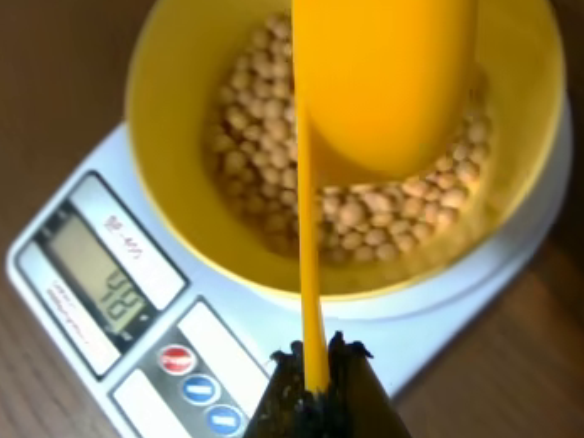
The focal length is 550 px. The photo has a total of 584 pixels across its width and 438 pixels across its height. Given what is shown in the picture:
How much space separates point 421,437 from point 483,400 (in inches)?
1.04

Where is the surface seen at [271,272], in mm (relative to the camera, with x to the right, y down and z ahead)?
(-5, 15, 154)

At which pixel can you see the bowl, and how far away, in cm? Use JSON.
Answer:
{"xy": [169, 53], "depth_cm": 16.9}

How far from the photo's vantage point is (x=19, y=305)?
25.0 cm

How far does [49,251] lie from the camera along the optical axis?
23.2 cm

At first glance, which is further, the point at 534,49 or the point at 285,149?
the point at 285,149

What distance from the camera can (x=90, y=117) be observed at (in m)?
0.261

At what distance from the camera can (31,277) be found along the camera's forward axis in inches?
9.19

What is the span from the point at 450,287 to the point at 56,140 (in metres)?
0.194

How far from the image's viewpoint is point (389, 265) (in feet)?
0.543

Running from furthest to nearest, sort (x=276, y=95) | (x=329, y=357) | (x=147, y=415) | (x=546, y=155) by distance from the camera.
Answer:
(x=147, y=415), (x=276, y=95), (x=546, y=155), (x=329, y=357)

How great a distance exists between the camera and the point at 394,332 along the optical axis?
187mm

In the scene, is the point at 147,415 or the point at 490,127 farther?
the point at 147,415

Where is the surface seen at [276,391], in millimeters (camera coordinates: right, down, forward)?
(-2, 26, 84)

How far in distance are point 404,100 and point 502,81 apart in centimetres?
8.6

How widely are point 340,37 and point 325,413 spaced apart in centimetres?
5.9

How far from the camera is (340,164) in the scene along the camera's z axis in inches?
3.98

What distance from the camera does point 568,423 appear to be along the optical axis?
191 mm

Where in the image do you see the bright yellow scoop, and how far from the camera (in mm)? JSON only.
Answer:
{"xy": [382, 37], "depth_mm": 92}
